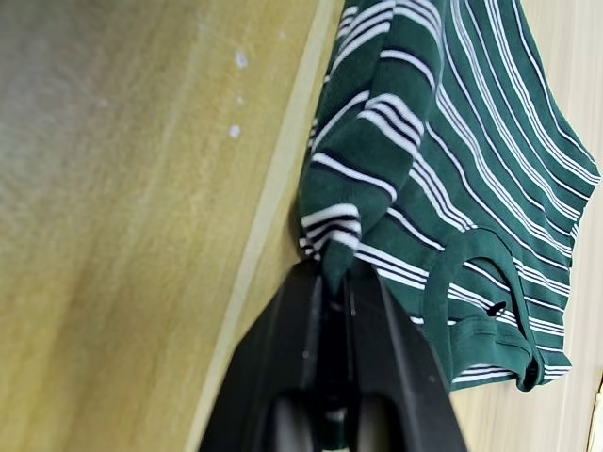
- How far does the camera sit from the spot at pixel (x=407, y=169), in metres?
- 0.10 m
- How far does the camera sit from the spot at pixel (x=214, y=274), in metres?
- 0.09 m
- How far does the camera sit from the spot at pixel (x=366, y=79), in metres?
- 0.10 m
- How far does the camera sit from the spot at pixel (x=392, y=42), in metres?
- 0.09 m
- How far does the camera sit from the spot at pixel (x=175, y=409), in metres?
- 0.08 m
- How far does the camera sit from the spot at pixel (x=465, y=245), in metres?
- 0.16 m
